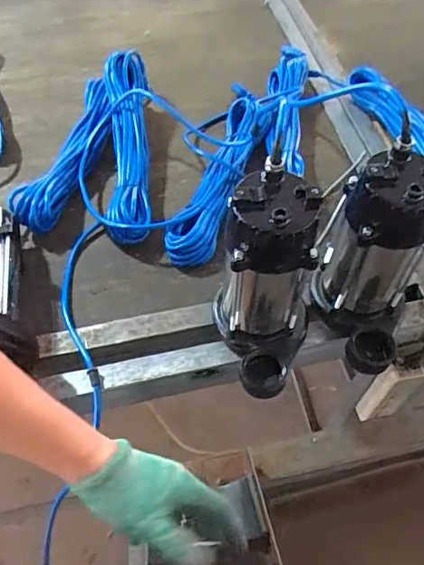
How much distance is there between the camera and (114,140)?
83.0 cm

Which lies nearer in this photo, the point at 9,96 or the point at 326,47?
the point at 9,96

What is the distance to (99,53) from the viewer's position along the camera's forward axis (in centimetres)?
110.1

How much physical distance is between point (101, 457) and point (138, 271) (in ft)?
1.111

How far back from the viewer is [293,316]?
608 mm

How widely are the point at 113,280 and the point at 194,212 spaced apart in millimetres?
154

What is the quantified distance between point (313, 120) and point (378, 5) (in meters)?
0.464

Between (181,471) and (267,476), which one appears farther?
(267,476)

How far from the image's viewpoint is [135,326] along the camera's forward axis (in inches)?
26.68

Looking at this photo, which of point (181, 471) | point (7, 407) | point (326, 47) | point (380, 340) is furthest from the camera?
point (326, 47)

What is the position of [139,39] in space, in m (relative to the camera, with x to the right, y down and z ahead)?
(-0.155, -0.523, 1.096)

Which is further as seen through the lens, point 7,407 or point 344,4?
point 344,4

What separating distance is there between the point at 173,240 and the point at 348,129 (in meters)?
0.458

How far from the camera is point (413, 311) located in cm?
70.4

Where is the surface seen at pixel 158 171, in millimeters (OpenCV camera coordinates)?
(-90, -184, 849)

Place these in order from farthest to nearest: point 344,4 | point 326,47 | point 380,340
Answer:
point 344,4
point 326,47
point 380,340

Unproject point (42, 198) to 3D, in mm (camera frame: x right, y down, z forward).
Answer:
(-249, -124, 746)

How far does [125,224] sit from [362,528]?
0.543 meters

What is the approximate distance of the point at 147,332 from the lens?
26.54 inches

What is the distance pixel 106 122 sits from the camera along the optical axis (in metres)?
0.843

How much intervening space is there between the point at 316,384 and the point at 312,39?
36.04 inches

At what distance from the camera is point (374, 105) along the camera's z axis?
35.67 inches

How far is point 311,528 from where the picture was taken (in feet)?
2.340
